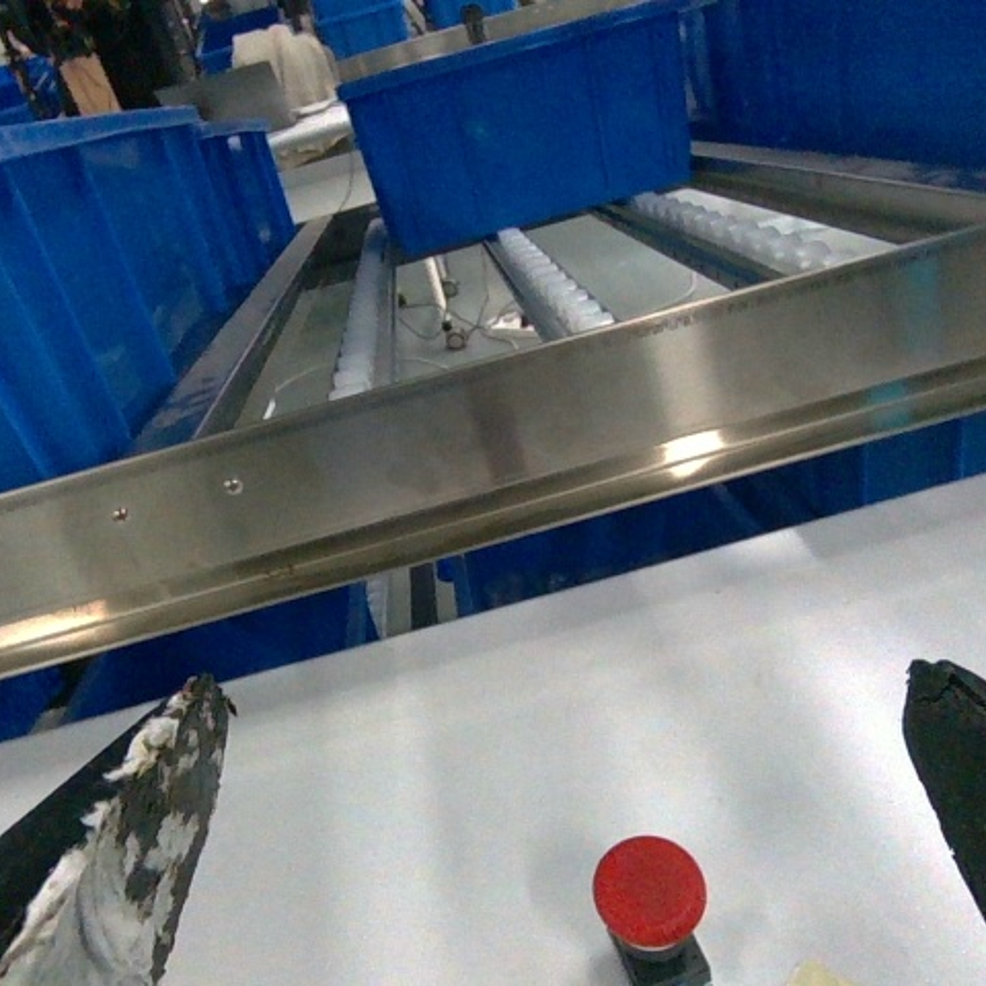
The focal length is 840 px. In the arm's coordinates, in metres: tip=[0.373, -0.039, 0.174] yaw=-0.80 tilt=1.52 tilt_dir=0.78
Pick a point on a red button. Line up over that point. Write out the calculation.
Red button: at (652, 894)
Going straight down, the gripper lands: below the picture
Error right in the picture: about 0.002 m
Error up in the picture: about 0.090 m
Picture right, in the arm's axes = (cos(yaw), sin(yaw)) = (cos(-0.80), sin(-0.80)) = (0.697, -0.717)
Picture up, in the arm's axes = (-sin(yaw), cos(yaw)) = (0.717, 0.697)
Move = error right * picture right + error up * picture up = 0.002 * (0.697, -0.717) + 0.090 * (0.717, 0.697) = (0.066, 0.061) m
New position = tip + move = (0.373, -0.039) + (0.066, 0.061) = (0.439, 0.022) m
Distance to move = sqrt(0.066^2 + 0.061^2) = 0.090 m
Lined up to begin with (within 0.02 m)? 0.090 >= 0.02, so no
